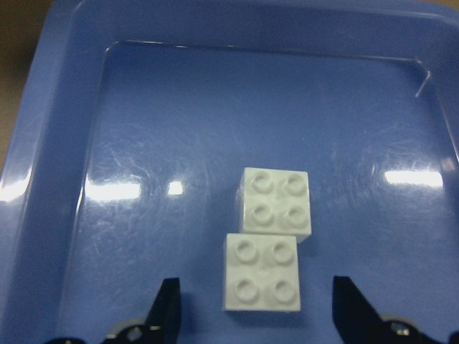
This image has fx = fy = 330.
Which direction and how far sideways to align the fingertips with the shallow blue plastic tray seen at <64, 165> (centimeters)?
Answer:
It's 9.3 cm to the left.
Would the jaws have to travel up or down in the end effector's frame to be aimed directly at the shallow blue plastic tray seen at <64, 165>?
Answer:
The gripper should go up.
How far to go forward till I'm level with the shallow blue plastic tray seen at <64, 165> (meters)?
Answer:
Something like 0.010 m.
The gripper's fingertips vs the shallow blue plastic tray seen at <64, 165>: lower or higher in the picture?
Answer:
In the picture, the gripper's fingertips appear lower than the shallow blue plastic tray seen at <64, 165>.
